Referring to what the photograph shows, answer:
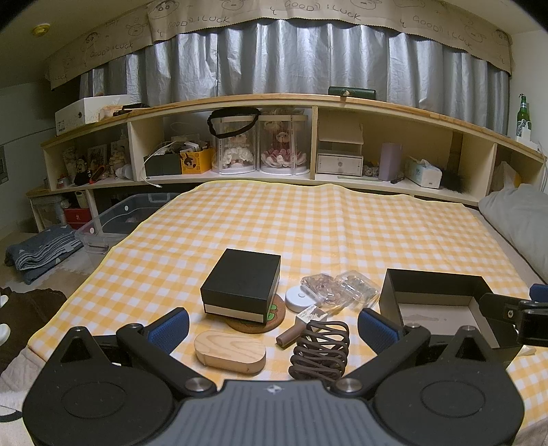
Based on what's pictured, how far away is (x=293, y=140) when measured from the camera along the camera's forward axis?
826 millimetres

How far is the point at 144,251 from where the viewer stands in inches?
19.50

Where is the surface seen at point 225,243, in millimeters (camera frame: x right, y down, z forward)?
(-101, -12, 543)

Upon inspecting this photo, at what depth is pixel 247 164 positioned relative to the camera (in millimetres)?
930

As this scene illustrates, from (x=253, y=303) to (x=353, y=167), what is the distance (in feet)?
2.390

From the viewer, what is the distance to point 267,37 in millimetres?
825

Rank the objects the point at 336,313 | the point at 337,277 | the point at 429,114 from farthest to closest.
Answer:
the point at 429,114
the point at 337,277
the point at 336,313

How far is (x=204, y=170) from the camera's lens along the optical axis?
93.9cm

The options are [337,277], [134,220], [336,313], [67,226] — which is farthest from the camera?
[67,226]

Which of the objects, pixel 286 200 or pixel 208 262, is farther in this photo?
pixel 286 200

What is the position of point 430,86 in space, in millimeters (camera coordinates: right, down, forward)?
(710, -732, 804)

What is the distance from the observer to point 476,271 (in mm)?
454

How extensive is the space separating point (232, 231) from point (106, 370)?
0.534 metres

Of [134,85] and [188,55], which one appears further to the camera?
[134,85]

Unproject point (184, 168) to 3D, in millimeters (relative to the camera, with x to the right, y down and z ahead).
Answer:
(-346, -319, 929)

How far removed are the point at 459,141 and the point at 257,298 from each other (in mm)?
1140

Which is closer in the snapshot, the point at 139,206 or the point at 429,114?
the point at 429,114

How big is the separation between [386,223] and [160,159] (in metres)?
0.864

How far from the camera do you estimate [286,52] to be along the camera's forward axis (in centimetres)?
85.1

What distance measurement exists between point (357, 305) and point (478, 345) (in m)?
0.348

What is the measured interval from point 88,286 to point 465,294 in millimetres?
712

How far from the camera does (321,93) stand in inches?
36.90

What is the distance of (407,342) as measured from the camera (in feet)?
0.265
